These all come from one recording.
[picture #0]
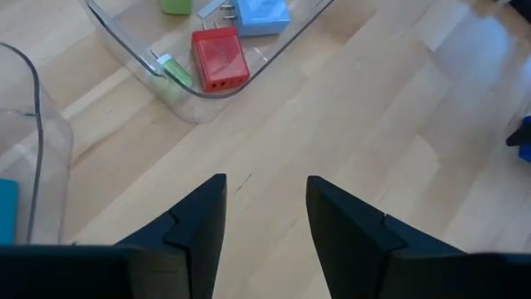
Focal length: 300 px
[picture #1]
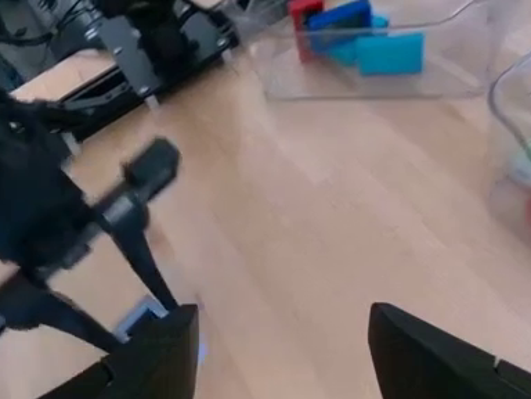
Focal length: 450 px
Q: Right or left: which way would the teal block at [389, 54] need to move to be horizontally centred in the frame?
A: left
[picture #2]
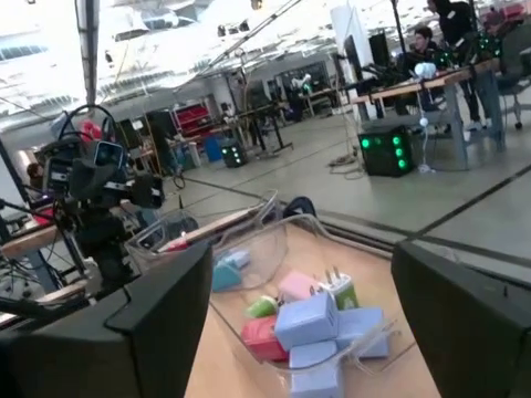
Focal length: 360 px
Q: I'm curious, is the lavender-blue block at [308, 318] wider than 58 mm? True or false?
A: false
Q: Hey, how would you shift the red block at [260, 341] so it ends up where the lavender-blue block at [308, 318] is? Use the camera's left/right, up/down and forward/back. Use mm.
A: right by 47 mm; up by 36 mm; back by 37 mm
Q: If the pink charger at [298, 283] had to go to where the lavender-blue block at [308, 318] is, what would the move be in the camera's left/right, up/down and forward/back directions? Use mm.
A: right by 3 mm; down by 11 mm; back by 95 mm
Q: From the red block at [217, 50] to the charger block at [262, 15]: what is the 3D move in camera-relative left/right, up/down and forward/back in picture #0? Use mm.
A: right by 47 mm; up by 43 mm; forward by 19 mm
